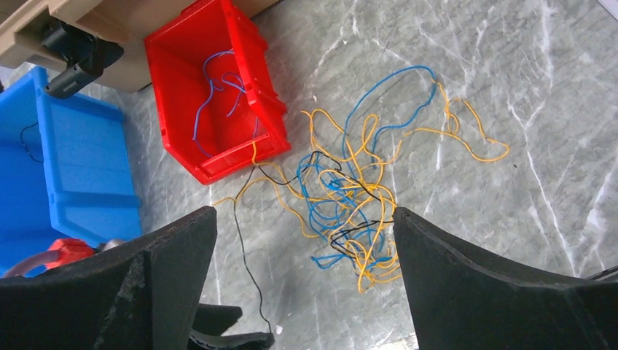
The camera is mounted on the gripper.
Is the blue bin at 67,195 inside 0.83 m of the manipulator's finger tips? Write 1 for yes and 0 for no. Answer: 1
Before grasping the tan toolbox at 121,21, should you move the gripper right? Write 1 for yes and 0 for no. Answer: 0
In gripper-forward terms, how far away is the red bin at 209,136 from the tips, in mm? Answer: 211 mm
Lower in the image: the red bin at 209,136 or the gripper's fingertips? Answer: the gripper's fingertips
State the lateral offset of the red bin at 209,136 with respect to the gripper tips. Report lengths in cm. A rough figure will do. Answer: left 13 cm
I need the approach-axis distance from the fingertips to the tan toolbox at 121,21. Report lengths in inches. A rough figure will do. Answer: 10 in
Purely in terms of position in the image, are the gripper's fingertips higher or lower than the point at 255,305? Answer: higher
